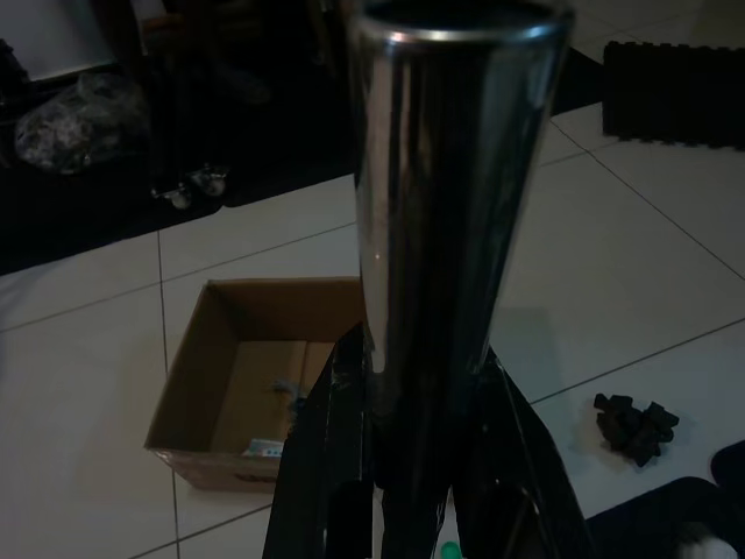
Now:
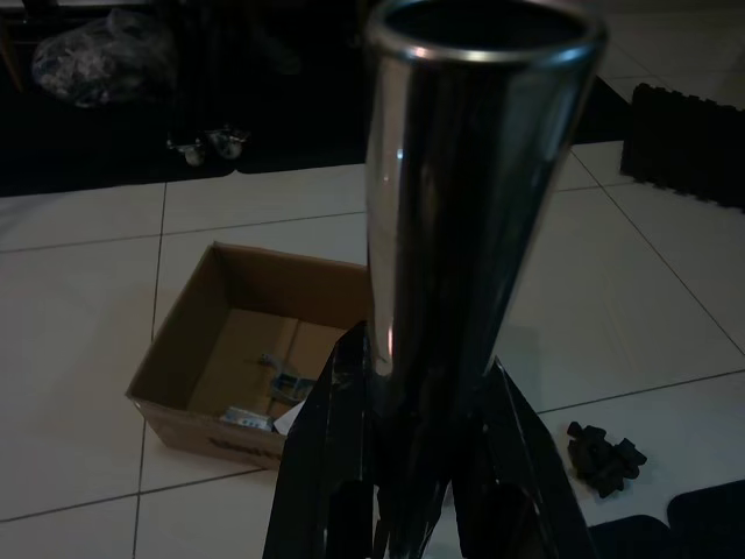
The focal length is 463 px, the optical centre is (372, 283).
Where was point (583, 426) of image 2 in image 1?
[609, 397]
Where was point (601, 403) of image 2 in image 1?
[623, 370]
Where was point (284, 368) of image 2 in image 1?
[300, 392]
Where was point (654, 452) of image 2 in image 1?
[687, 411]
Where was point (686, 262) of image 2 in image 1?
[686, 211]
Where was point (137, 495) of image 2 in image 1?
[176, 542]
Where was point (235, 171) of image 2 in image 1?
[223, 207]
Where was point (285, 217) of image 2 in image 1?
[278, 242]
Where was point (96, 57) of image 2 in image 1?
[72, 124]
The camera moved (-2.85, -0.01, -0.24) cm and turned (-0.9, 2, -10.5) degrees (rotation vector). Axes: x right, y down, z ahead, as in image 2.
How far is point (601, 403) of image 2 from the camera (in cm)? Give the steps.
Match in image 1: (623, 370)
Lens distortion: small
Corrected for the turn = (623, 370) rotated by (0.9, -2, 10.5) degrees = (583, 403)
Parallax in x = 583 - 601 = -18 px
Pixels from centre = 583 - 372 = 211 px
Depth = (focal length * move right - pixels from centre * move ahead) / parallax = (463 * (-2.85) - 211 * (-0.24)) / (-18) = (-1319.55 - (-50.64)) / (-18) = -1268.91 / (-18) = 70.5 cm
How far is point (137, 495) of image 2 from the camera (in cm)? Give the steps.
Match in image 1: (176, 542)
Lens distortion: small
Corrected for the turn = (176, 542) rotated by (0.9, -2, 10.5) degrees = (114, 495)
Parallax in x = 114 - 137 = -23 px
Pixels from centre = 114 - 372 = -258 px
Depth = (focal length * move right - pixels from centre * move ahead) / parallax = (463 * (-2.85) - (-258) * (-0.24)) / (-23) = (-1319.55 - 61.92) / (-23) = -1381.47 / (-23) = 60.1 cm
